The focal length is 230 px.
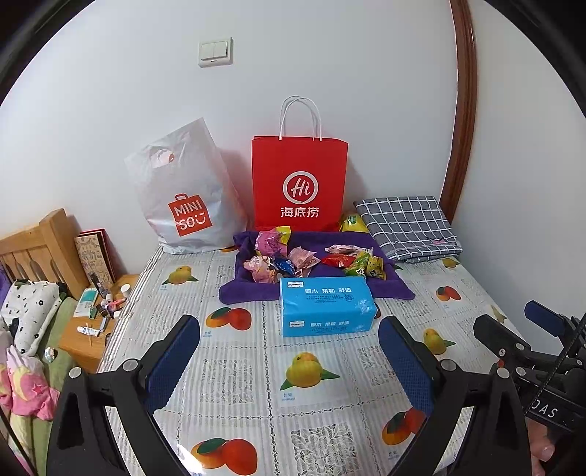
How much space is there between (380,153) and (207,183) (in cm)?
50.2

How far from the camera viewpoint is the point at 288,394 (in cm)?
26.7

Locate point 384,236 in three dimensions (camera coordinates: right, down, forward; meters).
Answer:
(0.253, -0.047, 0.559)

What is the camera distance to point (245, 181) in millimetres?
600

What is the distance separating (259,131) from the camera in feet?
1.74

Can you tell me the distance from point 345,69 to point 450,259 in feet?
2.07

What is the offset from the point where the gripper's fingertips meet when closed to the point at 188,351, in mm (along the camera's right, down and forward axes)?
(-47, 11, -39)

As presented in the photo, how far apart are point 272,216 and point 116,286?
2.166 feet

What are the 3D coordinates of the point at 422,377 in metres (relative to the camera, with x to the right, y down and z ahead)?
(0.049, 0.045, 0.063)

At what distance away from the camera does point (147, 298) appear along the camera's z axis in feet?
1.32

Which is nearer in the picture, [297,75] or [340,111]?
[297,75]

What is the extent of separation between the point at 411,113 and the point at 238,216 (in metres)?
0.61

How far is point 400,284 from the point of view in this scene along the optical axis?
1.381ft

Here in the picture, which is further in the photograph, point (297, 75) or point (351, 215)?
point (351, 215)

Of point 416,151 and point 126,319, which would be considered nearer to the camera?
point 126,319

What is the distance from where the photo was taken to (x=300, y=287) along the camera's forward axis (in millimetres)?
371

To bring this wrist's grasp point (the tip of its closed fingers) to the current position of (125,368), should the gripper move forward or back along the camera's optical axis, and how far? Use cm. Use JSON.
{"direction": "back", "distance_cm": 7.2}

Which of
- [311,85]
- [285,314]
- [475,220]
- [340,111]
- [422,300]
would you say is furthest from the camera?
[475,220]

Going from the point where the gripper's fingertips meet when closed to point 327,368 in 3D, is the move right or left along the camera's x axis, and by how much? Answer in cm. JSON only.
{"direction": "right", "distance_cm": 5.8}

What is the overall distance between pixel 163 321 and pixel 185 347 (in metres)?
0.34

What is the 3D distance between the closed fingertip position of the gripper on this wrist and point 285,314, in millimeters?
207

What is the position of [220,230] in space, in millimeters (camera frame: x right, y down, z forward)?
(-166, -58, 527)

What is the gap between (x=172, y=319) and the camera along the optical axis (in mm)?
366

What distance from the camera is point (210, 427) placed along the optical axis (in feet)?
0.70

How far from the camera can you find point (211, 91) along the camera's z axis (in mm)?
447

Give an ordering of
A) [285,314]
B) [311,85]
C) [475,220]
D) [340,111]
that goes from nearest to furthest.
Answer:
[285,314], [311,85], [340,111], [475,220]

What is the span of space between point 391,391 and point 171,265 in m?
0.53
